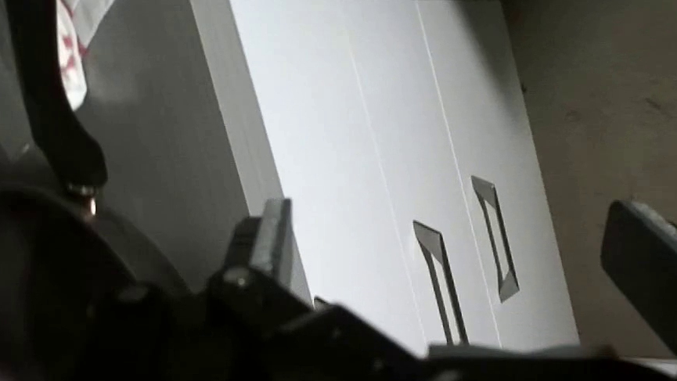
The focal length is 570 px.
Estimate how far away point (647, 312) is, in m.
0.14
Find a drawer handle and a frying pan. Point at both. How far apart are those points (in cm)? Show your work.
Drawer handle: pixel (484, 187), depth ~ 86.2 cm
Frying pan: pixel (42, 253), depth ~ 46.9 cm
Gap in the image plane ~ 46.2 cm
Depth gap = 86.2 - 46.9 = 39.3 cm
Total distance = sqrt(gap in the image plane**2 + depth gap**2) = sqrt(46.2**2 + 39.3**2) = 60.7 cm
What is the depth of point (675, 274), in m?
0.13
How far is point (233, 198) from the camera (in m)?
0.37
